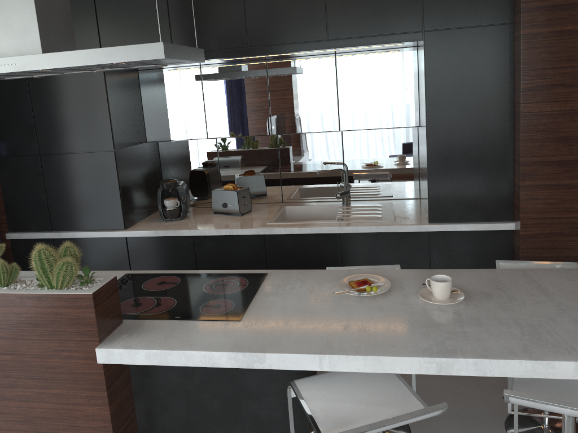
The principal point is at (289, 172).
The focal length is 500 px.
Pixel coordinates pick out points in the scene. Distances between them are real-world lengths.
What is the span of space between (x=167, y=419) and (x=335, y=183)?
7.13 feet

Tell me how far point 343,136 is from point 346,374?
224cm

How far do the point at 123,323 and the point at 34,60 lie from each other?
3.64ft

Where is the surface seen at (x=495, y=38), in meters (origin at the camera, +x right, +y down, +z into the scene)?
(1.18, -0.76, 2.84)

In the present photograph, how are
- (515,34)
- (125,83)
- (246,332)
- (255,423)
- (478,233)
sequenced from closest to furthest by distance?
(246,332) → (255,423) → (515,34) → (478,233) → (125,83)

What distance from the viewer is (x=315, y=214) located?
377 cm

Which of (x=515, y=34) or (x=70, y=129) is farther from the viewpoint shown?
(x=70, y=129)

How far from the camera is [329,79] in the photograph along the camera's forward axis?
3.52 m

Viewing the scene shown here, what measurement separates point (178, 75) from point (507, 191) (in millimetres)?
2398

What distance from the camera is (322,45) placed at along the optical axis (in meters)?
3.02

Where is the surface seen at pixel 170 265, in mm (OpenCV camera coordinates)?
(-822, 653, 3467)

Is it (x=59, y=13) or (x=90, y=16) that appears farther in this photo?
(x=90, y=16)

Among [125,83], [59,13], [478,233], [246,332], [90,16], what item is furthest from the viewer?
[125,83]

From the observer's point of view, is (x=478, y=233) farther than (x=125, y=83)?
No

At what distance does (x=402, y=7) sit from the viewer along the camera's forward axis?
2.90 meters

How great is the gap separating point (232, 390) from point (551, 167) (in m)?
2.07

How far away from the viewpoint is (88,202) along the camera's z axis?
3493mm

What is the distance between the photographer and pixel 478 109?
115 inches

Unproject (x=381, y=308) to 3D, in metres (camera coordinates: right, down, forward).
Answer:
(0.37, 0.55, 2.00)

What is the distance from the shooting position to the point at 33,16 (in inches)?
80.1

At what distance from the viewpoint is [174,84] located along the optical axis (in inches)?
147

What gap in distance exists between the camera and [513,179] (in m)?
2.97

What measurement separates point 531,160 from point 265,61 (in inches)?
73.6
